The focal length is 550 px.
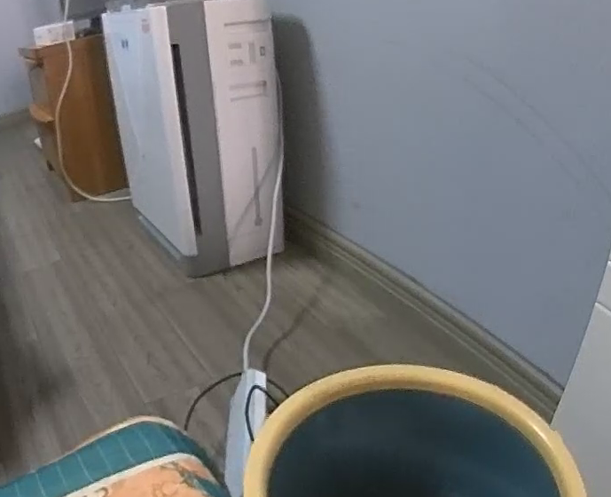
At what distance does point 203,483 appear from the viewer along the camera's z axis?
1.261ft

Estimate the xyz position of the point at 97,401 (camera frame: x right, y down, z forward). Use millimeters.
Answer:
(-325, 234, 788)

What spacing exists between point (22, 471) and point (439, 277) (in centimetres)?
72.9

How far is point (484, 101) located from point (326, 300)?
49.6cm

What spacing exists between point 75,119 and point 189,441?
128.3 cm

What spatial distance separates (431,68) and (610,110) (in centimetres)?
30.0

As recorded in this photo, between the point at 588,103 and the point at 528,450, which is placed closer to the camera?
the point at 528,450

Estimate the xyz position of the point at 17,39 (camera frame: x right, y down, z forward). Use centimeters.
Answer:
(-155.2, -129.9, 268.4)

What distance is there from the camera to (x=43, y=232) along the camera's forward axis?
1.373 m

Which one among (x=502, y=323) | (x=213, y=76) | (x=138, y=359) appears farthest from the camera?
(x=213, y=76)

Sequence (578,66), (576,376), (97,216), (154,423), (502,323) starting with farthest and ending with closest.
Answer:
(97,216)
(502,323)
(578,66)
(576,376)
(154,423)

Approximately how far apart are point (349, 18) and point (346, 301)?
529mm

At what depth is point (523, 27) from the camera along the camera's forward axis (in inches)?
24.99

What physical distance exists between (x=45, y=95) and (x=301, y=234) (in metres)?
0.928

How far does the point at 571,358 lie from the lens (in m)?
0.702

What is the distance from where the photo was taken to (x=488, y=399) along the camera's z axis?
1.430 ft

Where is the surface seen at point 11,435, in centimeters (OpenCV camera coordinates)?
(-44.7, 27.2, 71.0)

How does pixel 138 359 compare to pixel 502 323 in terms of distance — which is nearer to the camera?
pixel 502 323

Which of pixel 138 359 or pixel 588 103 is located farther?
pixel 138 359

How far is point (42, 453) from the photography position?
681mm

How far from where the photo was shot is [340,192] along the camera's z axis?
3.591 feet

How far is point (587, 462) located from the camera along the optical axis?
50.1cm

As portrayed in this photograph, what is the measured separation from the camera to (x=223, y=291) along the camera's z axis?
1.083 m
